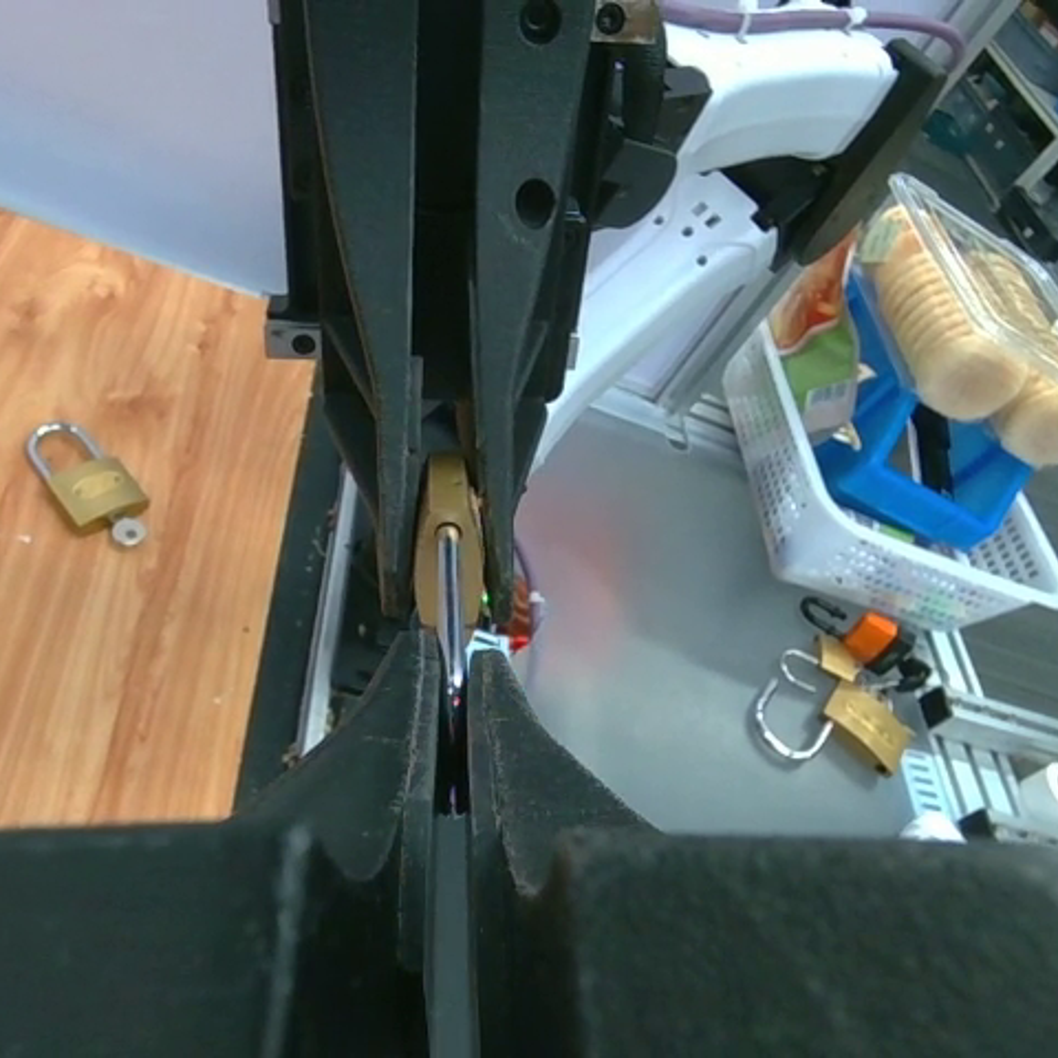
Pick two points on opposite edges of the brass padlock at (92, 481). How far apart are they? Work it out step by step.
Physical size ≈ 4.5 cm
Edges: (60, 506), (120, 461)
Size in pixels = √((120 - 60)² + (506 - 461)²) = 75 px
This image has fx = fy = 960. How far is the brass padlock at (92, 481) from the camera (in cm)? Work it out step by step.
Depth = focal length · physical size / size in pixels = 960 · 4.5 / 75 = 57.6 cm
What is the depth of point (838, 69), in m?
0.423
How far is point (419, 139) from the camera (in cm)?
18.5
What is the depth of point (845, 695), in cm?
73.3
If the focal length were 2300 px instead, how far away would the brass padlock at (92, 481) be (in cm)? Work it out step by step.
Depth = focal length · physical size / size in pixels = 2300 · 4.5 / 75 = 138.0 cm
